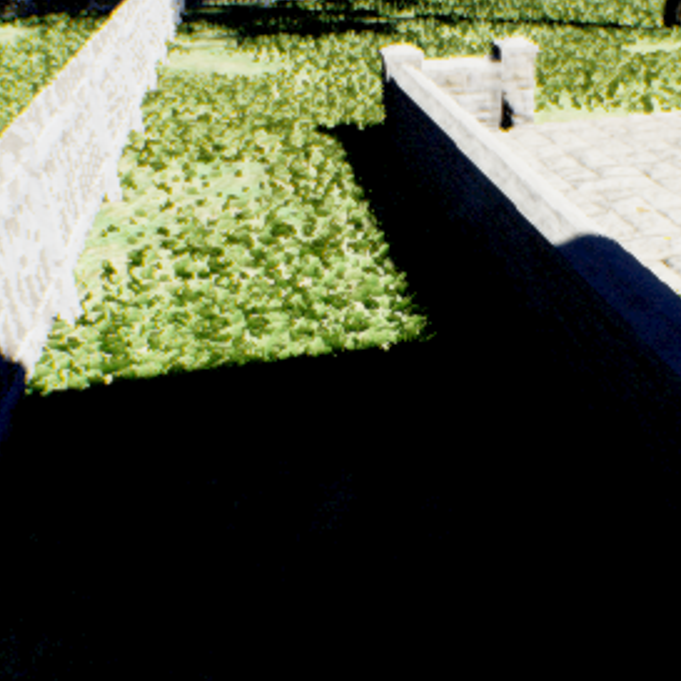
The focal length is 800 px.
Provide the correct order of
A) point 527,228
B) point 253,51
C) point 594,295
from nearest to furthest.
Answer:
1. point 594,295
2. point 527,228
3. point 253,51

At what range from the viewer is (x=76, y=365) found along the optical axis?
530 centimetres

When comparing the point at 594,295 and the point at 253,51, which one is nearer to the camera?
the point at 594,295

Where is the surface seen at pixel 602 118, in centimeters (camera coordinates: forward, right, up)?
(966, 330, 279)

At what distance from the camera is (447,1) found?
69.6 ft

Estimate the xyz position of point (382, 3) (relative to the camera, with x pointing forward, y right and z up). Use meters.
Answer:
(21.93, 1.24, 9.38)

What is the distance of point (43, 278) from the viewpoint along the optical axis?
17.9 ft

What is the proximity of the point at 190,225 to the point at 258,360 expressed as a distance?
2.58 metres

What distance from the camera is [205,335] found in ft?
17.7

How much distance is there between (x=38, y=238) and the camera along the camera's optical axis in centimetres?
540

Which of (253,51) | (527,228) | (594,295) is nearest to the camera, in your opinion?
(594,295)

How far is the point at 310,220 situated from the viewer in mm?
7230

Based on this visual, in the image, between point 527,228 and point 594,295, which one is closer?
point 594,295

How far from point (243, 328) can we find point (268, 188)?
10.3 ft

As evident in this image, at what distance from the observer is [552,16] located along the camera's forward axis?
18.1 meters

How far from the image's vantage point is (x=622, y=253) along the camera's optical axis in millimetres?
4081

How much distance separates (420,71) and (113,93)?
342cm

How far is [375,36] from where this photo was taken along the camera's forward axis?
16678 mm

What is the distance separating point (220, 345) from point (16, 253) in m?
1.31

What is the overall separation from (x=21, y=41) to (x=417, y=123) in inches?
545

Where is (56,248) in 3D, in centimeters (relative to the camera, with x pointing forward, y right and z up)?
(555, -188, 63)

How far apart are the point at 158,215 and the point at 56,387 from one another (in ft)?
9.92
